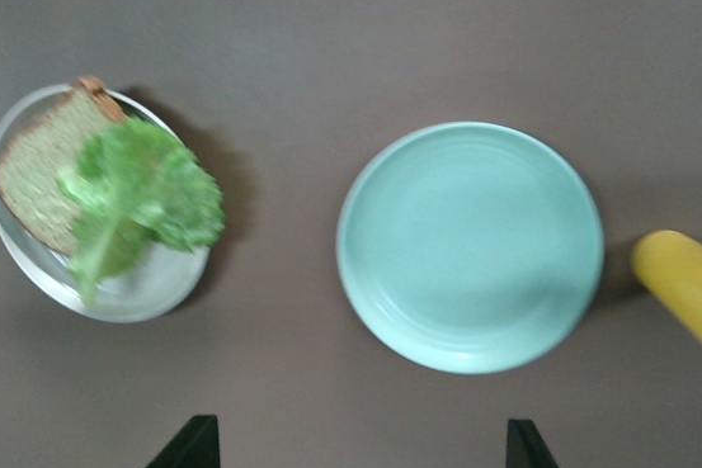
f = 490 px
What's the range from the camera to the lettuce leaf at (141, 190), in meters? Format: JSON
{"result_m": 0.374}
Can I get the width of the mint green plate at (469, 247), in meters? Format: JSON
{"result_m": 0.200}
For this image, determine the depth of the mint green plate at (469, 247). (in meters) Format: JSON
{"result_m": 0.394}
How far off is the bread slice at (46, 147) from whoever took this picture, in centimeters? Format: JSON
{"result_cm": 38.4}
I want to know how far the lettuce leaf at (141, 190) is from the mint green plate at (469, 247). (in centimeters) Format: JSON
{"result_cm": 25.8}
